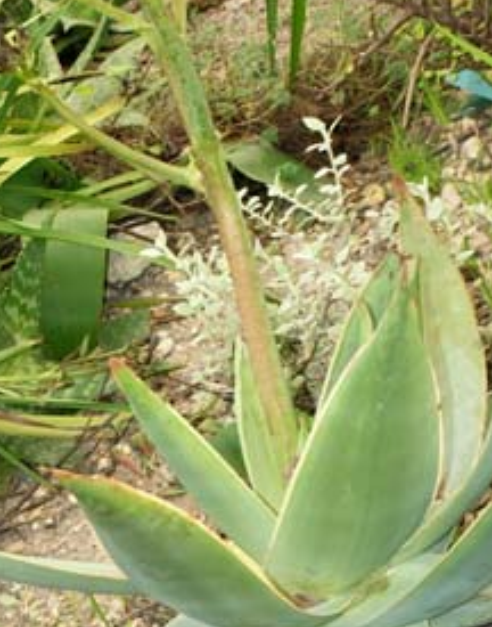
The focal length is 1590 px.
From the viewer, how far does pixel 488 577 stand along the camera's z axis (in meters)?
1.45

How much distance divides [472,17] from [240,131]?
518mm

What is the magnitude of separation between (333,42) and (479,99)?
382 mm

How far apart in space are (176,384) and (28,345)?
250mm

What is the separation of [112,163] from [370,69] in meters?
0.53

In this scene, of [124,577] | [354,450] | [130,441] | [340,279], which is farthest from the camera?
[130,441]

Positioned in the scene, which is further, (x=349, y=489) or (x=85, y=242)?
(x=85, y=242)

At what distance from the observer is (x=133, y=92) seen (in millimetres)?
3083

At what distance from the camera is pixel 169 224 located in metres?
2.81

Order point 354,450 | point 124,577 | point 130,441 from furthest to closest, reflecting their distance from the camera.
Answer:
point 130,441
point 124,577
point 354,450

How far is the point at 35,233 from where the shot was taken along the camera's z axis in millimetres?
2280

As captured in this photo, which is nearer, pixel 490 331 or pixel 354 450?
pixel 354 450

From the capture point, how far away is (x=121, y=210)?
2.69 metres

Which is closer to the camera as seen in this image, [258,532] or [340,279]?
[258,532]

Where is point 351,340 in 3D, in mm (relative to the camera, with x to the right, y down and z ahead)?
(107, 28, 1609)

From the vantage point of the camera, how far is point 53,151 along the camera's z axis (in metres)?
2.67

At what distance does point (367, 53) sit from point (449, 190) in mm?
336

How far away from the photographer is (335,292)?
213cm

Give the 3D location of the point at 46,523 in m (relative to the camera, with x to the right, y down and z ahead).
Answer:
(-0.30, 0.32, 2.38)

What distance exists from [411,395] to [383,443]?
5cm

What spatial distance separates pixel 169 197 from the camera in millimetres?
2786

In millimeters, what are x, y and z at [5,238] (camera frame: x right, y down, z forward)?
(-423, -131, 2822)

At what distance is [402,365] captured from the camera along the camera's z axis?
4.20 feet
